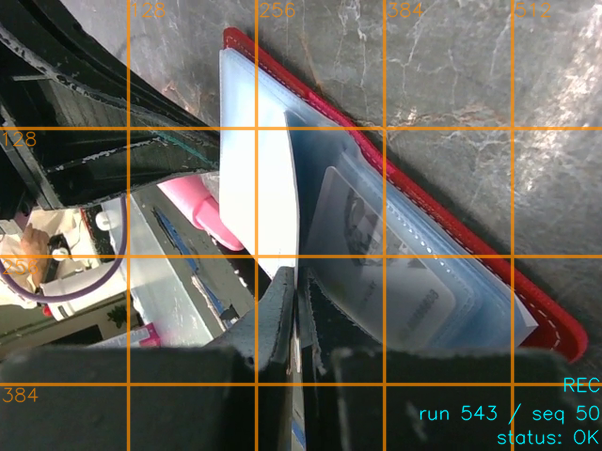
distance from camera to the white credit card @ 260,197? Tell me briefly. Its depth is about 17.3 cm.
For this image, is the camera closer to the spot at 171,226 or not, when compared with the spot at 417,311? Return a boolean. false
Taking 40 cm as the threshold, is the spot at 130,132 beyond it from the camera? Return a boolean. false
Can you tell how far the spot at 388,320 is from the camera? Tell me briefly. Roughly 12.6 cm.
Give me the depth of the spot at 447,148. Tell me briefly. Roughly 9.8 cm from the viewpoint.
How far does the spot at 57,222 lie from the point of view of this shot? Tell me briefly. I'd estimate 136.2 cm.
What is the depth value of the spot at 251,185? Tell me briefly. Close to 17.6 cm.
